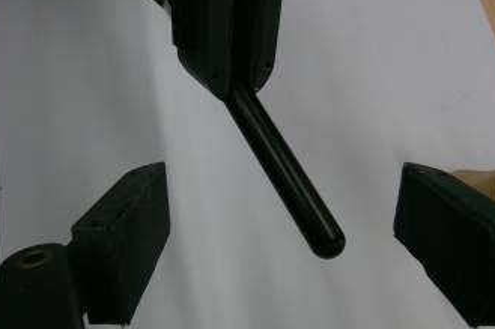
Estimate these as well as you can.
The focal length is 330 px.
**How far does the camera sit from the handle @ (304,203)? Report lengths in centimetres.**
The camera is 10.8 centimeters from the handle @ (304,203).

**Could you tell me the width of the handle @ (304,203)? Report lengths in centimetres.**
I'd say 1.1 centimeters.

**Give me the longest visible dimension of the handle @ (304,203). Report lengths in centimetres.**
It's 7.2 centimeters long.

